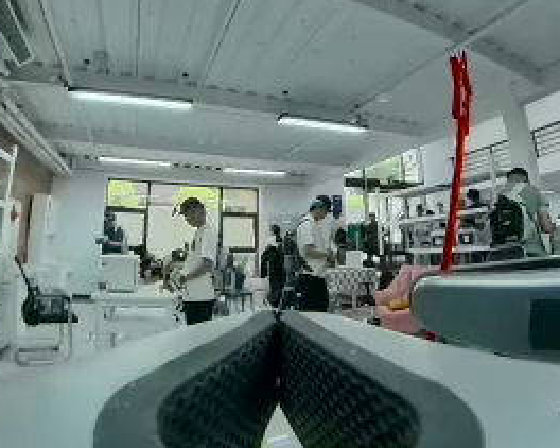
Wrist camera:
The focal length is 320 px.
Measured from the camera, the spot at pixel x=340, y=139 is 5.23 m away.
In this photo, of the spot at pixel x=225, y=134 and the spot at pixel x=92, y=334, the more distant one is the spot at pixel x=225, y=134.
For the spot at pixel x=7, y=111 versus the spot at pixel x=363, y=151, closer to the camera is the spot at pixel x=7, y=111.
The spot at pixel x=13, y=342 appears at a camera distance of 3.02 m.
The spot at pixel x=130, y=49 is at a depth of 2.73 m.
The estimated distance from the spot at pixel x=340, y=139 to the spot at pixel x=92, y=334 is 4.77 m.
